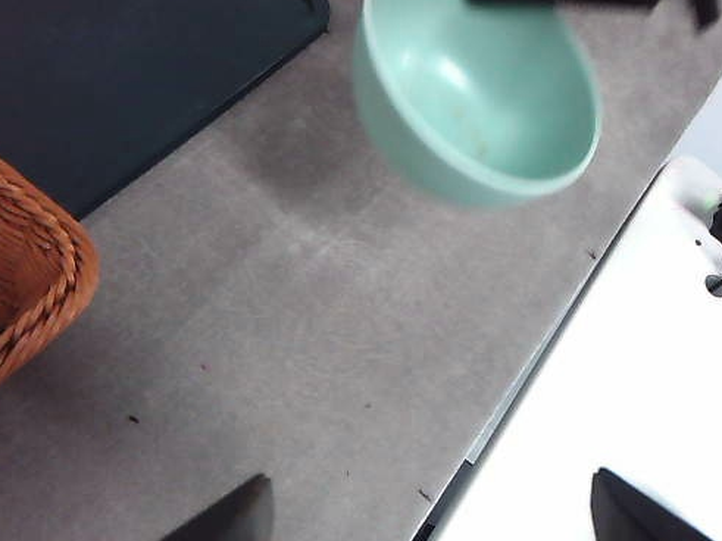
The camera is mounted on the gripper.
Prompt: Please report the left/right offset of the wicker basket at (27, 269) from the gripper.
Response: Left 19.0 centimeters.

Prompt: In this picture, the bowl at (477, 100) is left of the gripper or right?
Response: Right.

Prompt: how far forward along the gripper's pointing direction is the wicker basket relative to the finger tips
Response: 19.7 centimeters.

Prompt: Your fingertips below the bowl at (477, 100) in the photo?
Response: Yes.

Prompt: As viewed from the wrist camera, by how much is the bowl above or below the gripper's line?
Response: Up 6.0 centimeters.

